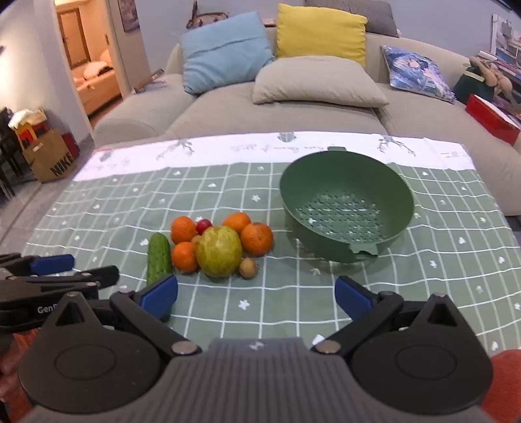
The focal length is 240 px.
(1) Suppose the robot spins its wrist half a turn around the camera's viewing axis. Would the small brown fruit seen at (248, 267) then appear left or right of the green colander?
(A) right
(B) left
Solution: (A) right
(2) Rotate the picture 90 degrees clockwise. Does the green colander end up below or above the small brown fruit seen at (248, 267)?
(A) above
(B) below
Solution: (B) below
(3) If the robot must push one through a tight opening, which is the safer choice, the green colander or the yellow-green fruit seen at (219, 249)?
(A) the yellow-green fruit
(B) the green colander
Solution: (A) the yellow-green fruit
